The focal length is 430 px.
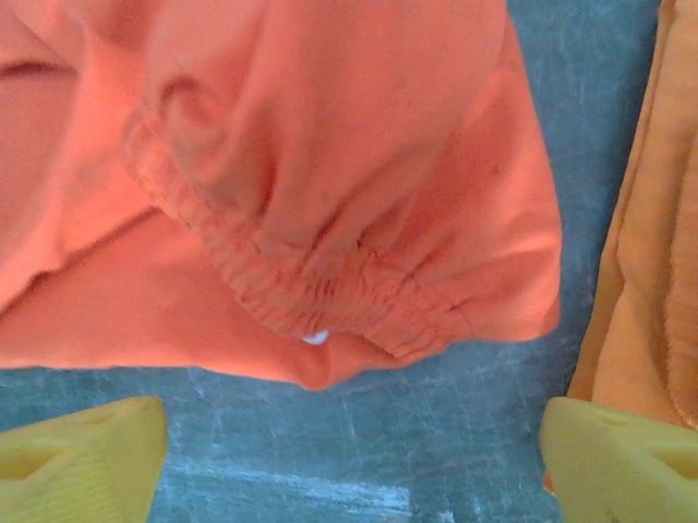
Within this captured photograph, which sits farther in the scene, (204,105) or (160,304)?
(160,304)

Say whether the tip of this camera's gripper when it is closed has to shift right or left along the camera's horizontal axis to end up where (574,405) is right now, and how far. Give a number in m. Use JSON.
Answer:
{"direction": "right", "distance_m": 0.043}

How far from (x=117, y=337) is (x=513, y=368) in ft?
0.700

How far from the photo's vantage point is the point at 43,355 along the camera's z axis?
0.221 meters

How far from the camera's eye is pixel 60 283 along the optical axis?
225 mm

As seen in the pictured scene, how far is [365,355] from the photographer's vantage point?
21.9cm

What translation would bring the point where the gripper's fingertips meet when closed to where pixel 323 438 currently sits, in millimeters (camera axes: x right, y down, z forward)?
(-17, 66, 145)

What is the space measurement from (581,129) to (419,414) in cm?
18.6

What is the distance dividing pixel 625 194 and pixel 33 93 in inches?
12.12

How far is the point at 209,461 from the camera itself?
9.47 inches

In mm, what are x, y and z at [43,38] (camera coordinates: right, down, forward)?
(-144, -102, 197)

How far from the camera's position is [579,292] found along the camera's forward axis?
236 millimetres

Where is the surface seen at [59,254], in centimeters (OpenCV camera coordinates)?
(-15.3, -0.2, 21.9)

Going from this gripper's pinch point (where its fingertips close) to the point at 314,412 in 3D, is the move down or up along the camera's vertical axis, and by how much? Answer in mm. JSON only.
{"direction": "down", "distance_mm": 52}

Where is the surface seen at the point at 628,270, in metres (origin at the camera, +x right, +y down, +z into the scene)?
(0.140, 0.007, 0.215)

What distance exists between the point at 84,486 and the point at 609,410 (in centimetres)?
9.4

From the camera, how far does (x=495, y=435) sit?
0.234m

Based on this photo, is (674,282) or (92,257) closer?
(674,282)

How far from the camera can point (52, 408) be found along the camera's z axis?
0.246 meters

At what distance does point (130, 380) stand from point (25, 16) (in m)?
0.190

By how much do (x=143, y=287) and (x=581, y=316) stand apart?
0.237m

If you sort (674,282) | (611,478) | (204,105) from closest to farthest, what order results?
(611,478)
(204,105)
(674,282)

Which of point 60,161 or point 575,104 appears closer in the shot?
point 60,161

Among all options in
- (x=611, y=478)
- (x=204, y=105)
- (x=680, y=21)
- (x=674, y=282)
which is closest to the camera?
(x=611, y=478)

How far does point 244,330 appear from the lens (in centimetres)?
21.7

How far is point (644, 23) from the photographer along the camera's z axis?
0.243 metres

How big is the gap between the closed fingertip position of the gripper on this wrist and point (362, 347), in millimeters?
125
